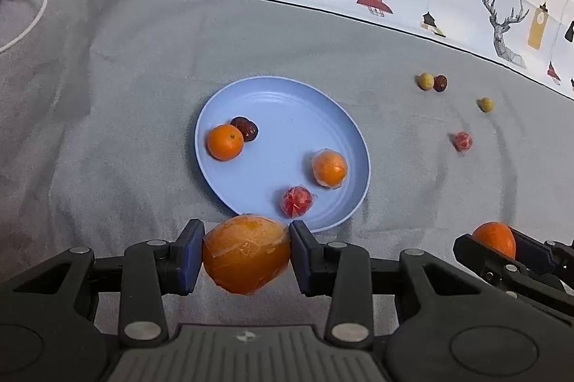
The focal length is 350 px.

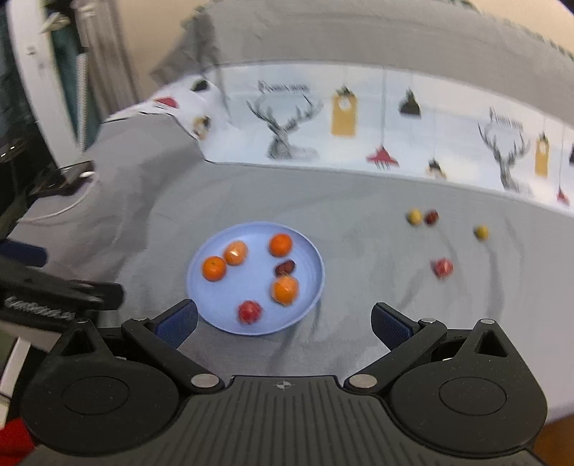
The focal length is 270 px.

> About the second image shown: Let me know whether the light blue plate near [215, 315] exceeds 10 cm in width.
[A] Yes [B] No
[A]
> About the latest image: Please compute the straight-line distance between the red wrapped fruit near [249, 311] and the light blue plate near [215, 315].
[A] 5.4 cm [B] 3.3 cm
[A]
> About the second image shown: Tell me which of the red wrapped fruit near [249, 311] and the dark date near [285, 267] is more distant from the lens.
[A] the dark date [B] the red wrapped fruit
[A]
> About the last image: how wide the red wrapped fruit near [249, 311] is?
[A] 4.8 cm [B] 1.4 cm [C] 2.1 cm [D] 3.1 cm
[D]
